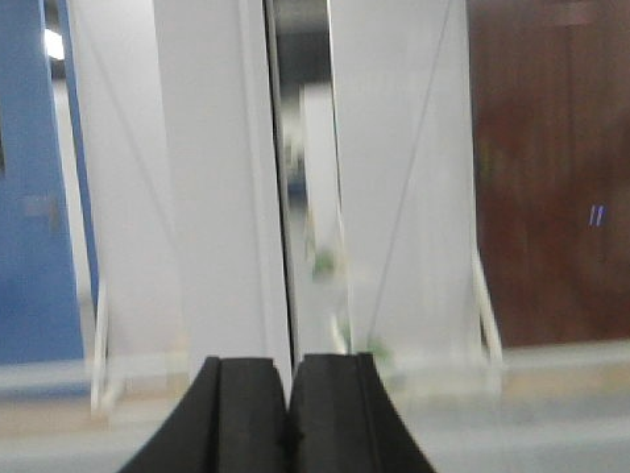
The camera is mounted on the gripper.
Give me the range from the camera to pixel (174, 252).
454 mm
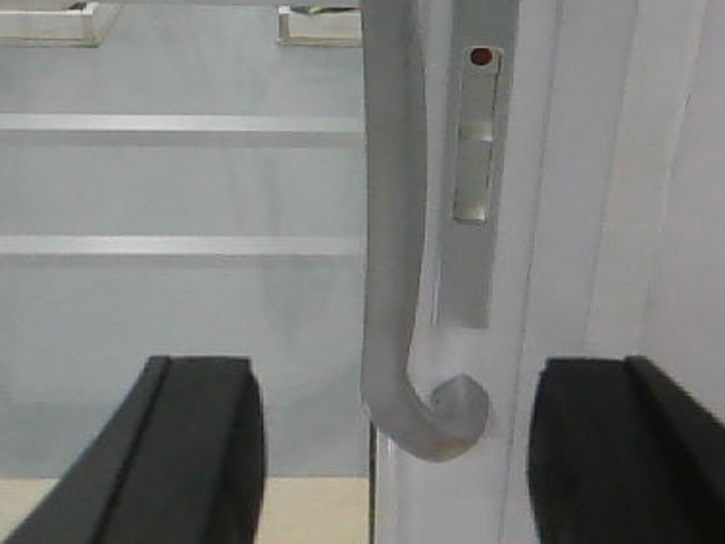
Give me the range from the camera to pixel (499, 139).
393 mm
